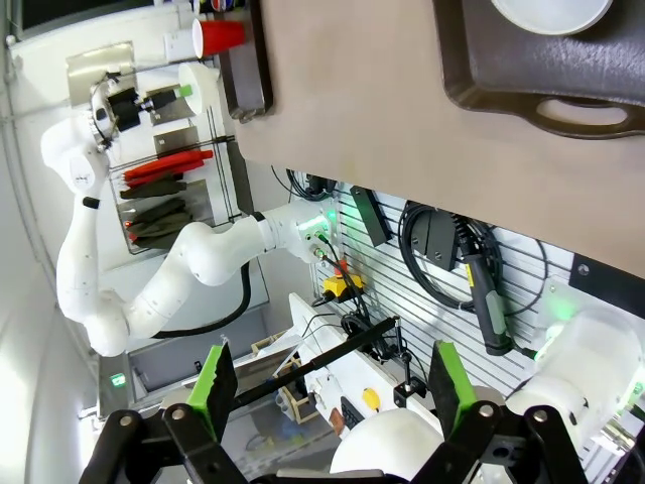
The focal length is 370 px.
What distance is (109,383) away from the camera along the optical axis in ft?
10.992

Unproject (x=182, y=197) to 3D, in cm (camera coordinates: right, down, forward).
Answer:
(-181.0, -68.4, 442.5)

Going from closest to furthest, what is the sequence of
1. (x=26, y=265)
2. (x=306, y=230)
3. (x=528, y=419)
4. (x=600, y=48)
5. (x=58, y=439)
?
(x=528, y=419) → (x=600, y=48) → (x=306, y=230) → (x=58, y=439) → (x=26, y=265)

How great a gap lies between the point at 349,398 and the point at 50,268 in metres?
4.200

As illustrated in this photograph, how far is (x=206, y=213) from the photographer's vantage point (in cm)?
463.8

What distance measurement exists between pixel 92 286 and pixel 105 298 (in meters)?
0.067

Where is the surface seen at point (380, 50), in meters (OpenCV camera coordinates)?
(0.074, -0.260, 0.424)

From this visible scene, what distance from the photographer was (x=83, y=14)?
125.64 inches

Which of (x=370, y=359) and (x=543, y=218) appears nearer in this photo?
(x=543, y=218)

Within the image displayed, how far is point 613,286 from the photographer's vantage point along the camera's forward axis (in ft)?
1.199

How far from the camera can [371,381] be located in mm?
960

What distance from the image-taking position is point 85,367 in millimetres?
3452

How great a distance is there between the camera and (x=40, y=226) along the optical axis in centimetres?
361.1

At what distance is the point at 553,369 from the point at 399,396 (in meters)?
0.549

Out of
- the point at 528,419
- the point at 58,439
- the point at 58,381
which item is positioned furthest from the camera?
the point at 58,381

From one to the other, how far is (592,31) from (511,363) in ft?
1.802

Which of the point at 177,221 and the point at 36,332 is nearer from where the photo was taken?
the point at 36,332

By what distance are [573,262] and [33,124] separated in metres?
5.092

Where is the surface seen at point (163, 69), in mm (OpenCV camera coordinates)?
(-2013, -2282, 3896)

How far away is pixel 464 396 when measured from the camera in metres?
0.094

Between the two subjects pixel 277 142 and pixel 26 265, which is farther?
pixel 26 265

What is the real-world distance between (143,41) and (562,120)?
16.374 ft

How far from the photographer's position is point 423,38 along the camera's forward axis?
1.174ft
